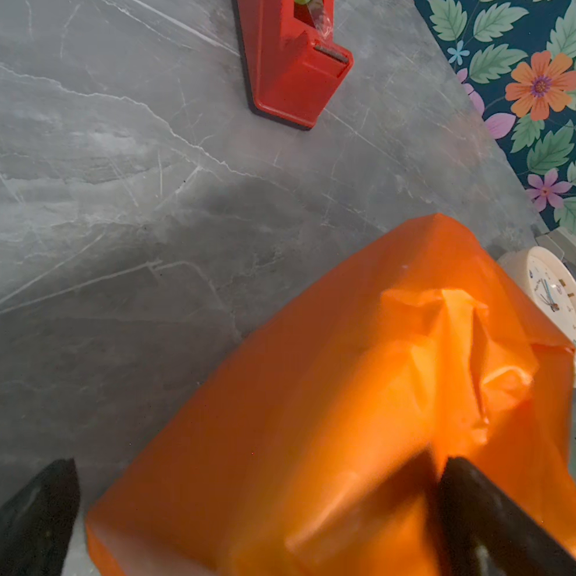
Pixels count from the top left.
To center the paper near (x=329, y=389) on the tool axis, the gripper moves two centimetres right and two centimetres up.
The side of the gripper that the cream alarm clock near (x=553, y=299) is on is the right.
To face the red tape dispenser near (x=290, y=27) head-on, the arm should shift in its camera frame up.
The approach-axis offset between the TCP and the red tape dispenser near (x=290, y=27) is twenty-seven centimetres.
The distance from the camera to the cream alarm clock near (x=553, y=299) comes out to forty-one centimetres.
Compared with the jaws, the red tape dispenser near (x=290, y=27) is off to the right.
